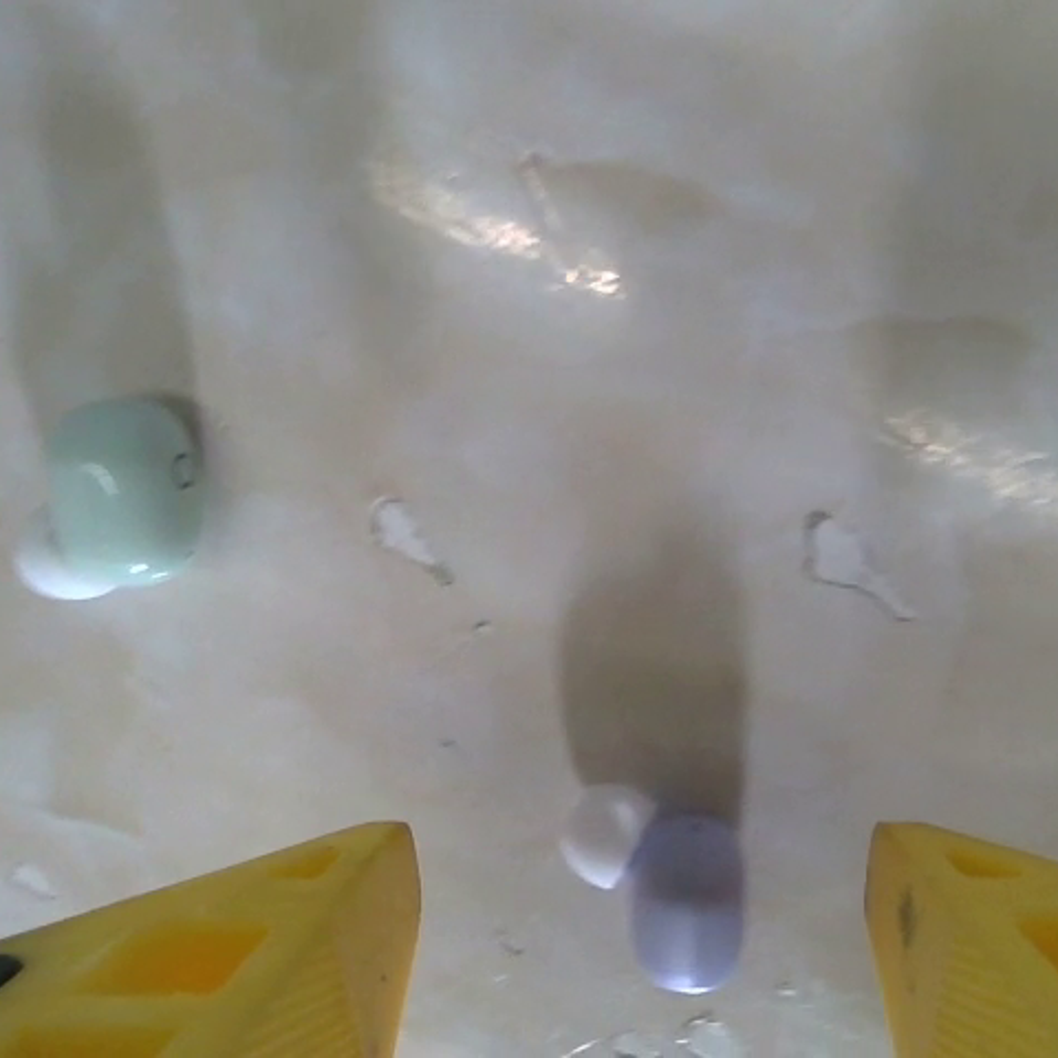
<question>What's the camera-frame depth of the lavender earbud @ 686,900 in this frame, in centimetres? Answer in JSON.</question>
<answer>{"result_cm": 10.3}</answer>
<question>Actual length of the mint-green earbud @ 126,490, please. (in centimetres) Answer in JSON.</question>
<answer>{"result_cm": 2.2}</answer>
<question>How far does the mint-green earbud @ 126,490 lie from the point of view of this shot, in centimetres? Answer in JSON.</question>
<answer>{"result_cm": 9.3}</answer>
